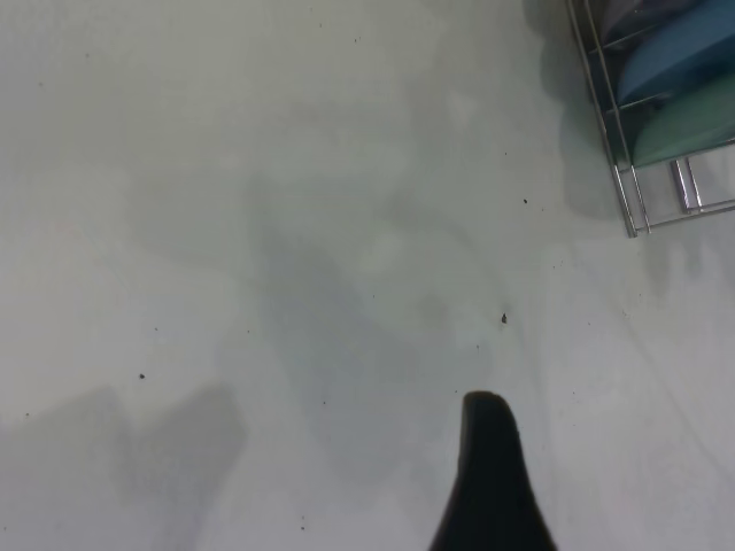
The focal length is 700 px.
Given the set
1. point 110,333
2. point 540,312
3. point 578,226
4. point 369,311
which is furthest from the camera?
point 578,226

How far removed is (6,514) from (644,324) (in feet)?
1.143

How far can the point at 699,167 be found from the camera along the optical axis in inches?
19.73

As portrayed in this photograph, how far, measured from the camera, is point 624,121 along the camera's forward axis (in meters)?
0.403

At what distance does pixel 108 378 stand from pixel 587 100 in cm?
31.4

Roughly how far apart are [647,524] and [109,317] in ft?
1.040

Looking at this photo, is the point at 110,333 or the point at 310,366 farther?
the point at 310,366

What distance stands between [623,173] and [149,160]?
0.300m

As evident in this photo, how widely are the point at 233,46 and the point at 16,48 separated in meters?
0.072

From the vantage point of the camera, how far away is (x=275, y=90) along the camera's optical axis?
0.833 feet

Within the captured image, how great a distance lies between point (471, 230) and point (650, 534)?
207 millimetres

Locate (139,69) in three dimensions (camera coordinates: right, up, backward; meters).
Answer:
(-0.073, 0.066, -0.219)

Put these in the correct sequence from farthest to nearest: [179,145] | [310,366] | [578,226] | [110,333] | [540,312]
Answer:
[578,226]
[540,312]
[310,366]
[179,145]
[110,333]

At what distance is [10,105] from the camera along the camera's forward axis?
0.630 feet

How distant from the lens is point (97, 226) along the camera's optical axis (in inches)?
8.03

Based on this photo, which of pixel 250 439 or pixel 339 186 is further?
pixel 339 186

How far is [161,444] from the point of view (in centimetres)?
20.9

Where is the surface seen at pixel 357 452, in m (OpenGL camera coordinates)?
(-0.006, -0.062, -0.259)

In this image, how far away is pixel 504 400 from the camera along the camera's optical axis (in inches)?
12.67

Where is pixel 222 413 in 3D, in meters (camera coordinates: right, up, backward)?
(-0.048, -0.041, -0.223)

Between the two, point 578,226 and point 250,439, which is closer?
point 250,439

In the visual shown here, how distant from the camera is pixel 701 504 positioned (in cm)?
43.7

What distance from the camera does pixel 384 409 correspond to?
270 millimetres
